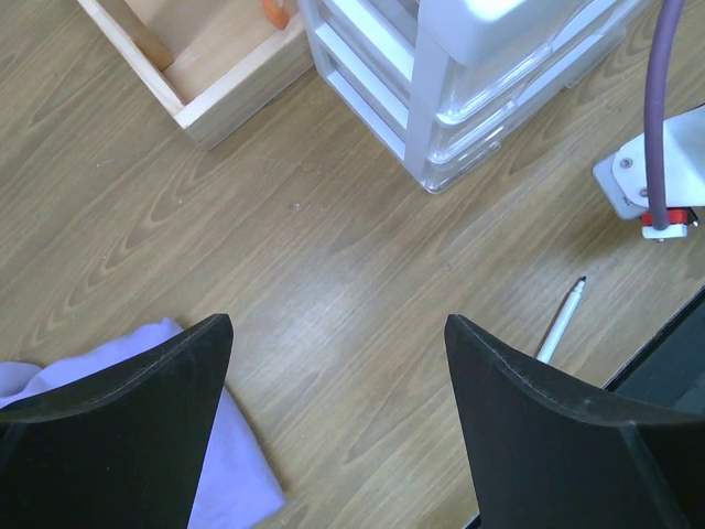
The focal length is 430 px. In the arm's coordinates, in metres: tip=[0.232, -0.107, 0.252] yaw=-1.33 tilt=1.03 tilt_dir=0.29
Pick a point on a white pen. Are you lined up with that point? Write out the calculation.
White pen: at (559, 327)
Spot straight below the gripper: (370, 332)
Offset right in the picture ≈ 0.159 m
Offset up in the picture ≈ 0.003 m
Picture right, in the arm's axes = (cos(yaw), sin(yaw)) = (cos(-1.33), sin(-1.33)) = (0.238, -0.971)
Picture up, in the arm's axes = (-sin(yaw), cos(yaw)) = (0.971, 0.238)
Move = offset right * picture right + offset up * picture up = 0.159 * (0.238, -0.971) + 0.003 * (0.971, 0.238) = (0.041, -0.154) m
New position = tip + move = (0.232, -0.107) + (0.041, -0.154) = (0.273, -0.261) m
Length of the move = sqrt(0.041^2 + (-0.154)^2) = 0.159 m
Lined up (within 0.02 m)? 0.159 >= 0.02, so no
